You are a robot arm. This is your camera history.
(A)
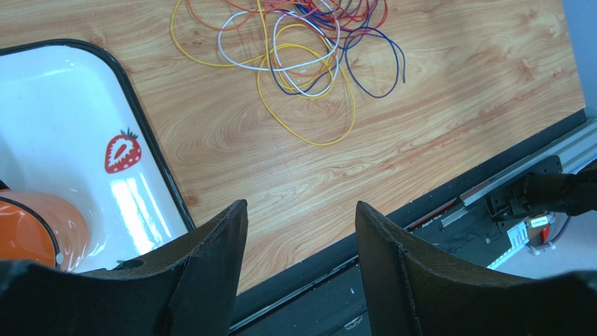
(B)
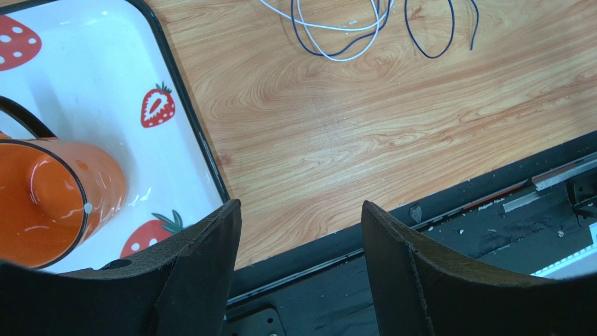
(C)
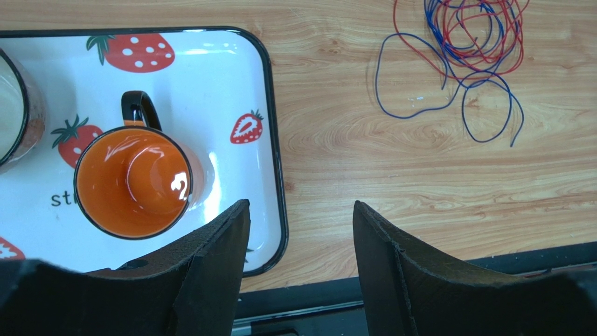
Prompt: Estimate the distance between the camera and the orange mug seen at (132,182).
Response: ~12.0 in

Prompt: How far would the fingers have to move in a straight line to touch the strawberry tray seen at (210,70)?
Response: ~9.4 in

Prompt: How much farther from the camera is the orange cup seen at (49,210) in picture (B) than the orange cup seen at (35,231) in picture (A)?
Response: 3.0 in

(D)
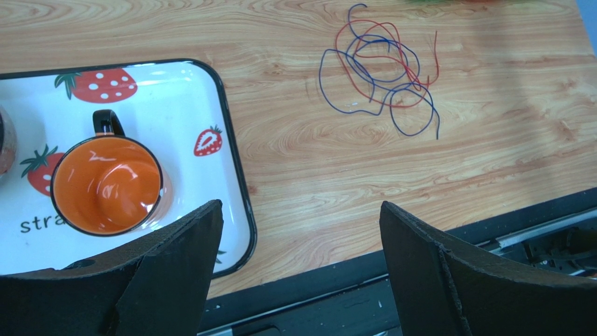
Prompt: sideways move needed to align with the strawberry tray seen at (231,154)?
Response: left 3.6 in

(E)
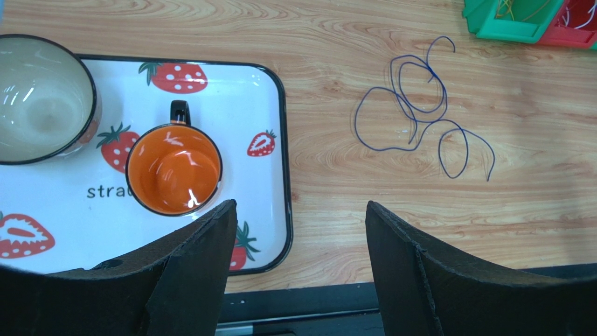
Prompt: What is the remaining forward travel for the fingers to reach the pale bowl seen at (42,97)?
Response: ~7.5 in

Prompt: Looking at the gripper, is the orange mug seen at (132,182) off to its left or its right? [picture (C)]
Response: left

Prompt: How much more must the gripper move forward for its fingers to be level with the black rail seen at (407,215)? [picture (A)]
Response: ~5.8 in

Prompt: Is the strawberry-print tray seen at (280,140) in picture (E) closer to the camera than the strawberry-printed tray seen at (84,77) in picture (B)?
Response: no

